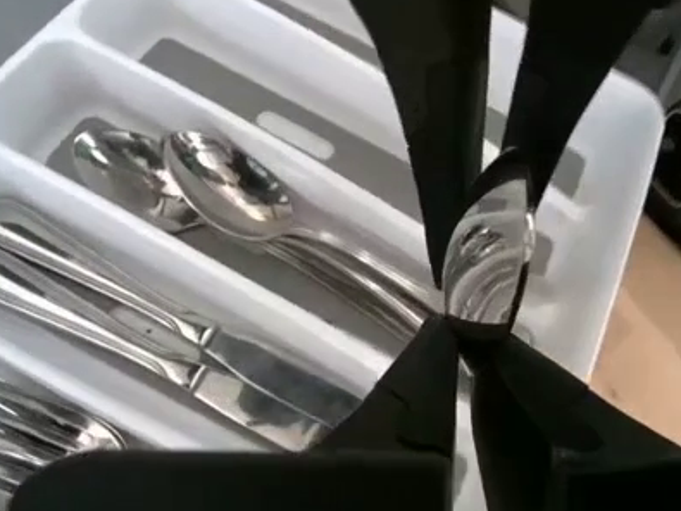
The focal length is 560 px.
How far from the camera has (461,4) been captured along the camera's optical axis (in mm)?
100

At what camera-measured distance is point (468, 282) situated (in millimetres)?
101

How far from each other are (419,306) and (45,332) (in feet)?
0.51

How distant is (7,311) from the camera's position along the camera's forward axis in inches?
9.43

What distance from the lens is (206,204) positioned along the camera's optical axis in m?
0.23

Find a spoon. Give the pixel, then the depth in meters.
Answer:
(490, 261), 0.100 meters

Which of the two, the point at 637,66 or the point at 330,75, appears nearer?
the point at 330,75

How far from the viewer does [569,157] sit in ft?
0.99

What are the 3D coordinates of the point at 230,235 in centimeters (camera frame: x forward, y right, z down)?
(23.8, -4.5, -0.8)

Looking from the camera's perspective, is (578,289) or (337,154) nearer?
(578,289)

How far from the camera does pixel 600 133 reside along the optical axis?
0.948 ft

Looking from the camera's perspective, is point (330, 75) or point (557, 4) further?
point (330, 75)

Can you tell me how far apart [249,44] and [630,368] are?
253 mm

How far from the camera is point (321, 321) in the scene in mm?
225

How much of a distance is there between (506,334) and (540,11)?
0.182 feet

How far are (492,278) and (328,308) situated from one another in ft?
0.51

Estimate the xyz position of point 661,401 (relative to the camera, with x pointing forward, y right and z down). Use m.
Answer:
(0.262, 0.159, 0.073)

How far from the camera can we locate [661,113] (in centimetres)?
26.0
